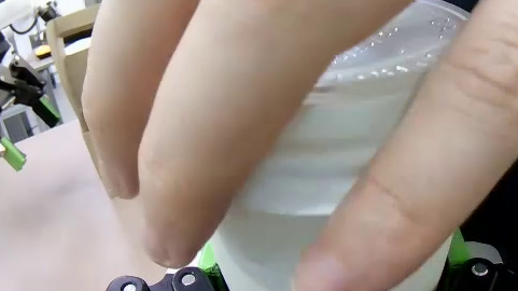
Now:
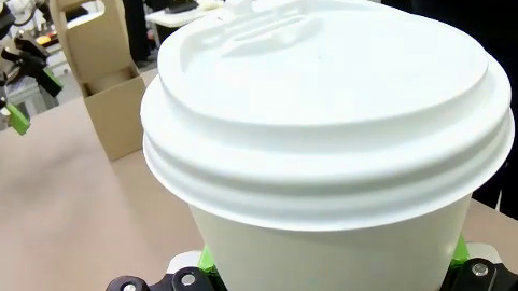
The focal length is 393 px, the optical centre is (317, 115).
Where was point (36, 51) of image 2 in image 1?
[32, 78]
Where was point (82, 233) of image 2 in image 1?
[81, 279]
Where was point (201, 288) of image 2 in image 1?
on the gripper
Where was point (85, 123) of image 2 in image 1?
[84, 150]
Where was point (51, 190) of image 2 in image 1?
[48, 225]
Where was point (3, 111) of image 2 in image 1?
out of view
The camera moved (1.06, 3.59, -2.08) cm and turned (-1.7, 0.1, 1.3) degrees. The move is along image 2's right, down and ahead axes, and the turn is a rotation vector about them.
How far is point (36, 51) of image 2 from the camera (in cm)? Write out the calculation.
In image 1: (32, 78)
Lens distortion: too large to triangulate
Depth: about 42.4 cm
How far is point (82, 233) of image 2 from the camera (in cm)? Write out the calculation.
In image 1: (81, 279)
Lens distortion: too large to triangulate
Depth: about 32.9 cm
